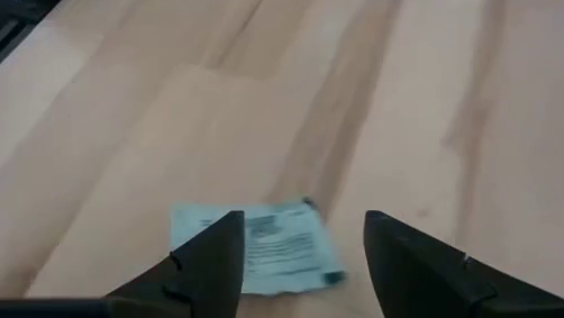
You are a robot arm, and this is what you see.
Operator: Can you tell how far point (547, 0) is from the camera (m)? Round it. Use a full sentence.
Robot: The camera is separated from point (547, 0) by 0.19 m.
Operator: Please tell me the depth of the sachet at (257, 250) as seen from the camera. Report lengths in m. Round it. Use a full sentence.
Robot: The camera sees the sachet at (257, 250) at a depth of 0.13 m.
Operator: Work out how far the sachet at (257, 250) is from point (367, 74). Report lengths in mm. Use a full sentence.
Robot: The actual distance between the sachet at (257, 250) and point (367, 74) is close to 96 mm.
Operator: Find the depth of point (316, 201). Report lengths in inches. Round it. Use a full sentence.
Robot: Along the camera's viewing axis, point (316, 201) is 6 in out.
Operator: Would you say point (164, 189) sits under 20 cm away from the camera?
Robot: yes
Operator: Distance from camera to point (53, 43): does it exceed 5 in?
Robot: yes
